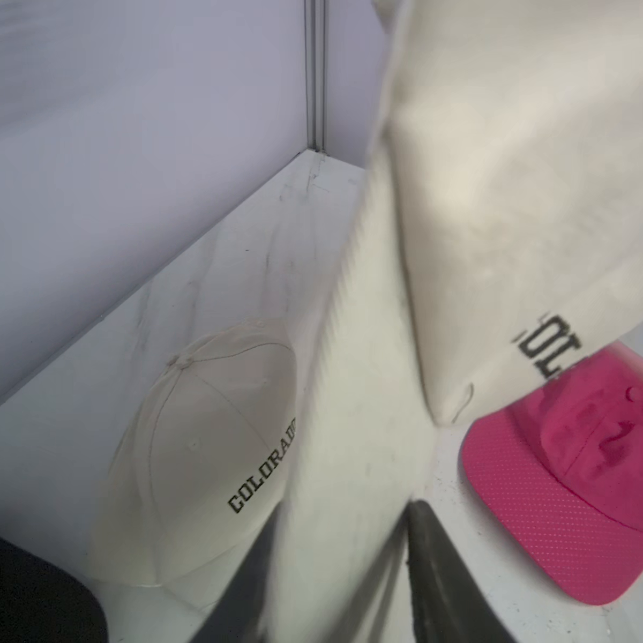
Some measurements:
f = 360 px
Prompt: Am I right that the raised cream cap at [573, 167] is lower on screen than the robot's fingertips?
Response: No.

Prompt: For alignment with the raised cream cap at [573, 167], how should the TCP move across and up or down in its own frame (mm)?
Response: Aligning the claw with the raised cream cap at [573, 167] in the tool frame takes 43 mm to the right and 81 mm up.

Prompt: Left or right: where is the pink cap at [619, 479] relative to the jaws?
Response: Compared with the jaws, the pink cap at [619, 479] is off to the right.

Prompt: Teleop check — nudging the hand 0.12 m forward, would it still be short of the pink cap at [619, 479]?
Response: yes

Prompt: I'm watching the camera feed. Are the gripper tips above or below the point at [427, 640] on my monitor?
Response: In the picture, the gripper tips are above the point at [427, 640].

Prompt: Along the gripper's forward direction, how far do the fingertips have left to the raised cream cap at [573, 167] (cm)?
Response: To be level with the raised cream cap at [573, 167], the gripper must still advance 1.4 cm.

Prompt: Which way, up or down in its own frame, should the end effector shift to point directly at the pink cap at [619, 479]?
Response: In the tool frame, the vertical direction toward the pink cap at [619, 479] is down.

